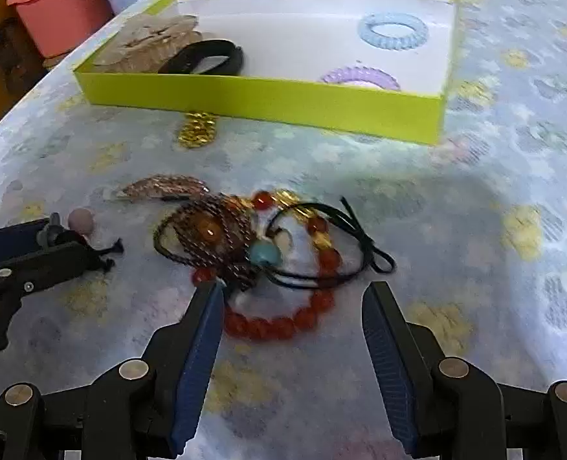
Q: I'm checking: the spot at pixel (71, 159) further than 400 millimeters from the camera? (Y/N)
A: N
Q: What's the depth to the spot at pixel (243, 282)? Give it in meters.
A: 0.163 meters
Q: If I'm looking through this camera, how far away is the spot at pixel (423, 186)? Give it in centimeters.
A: 18.4 centimeters
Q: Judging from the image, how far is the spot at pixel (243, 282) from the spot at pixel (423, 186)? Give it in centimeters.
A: 9.6 centimeters
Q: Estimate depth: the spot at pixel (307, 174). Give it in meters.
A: 0.202 meters
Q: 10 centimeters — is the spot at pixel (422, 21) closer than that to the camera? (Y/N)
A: N
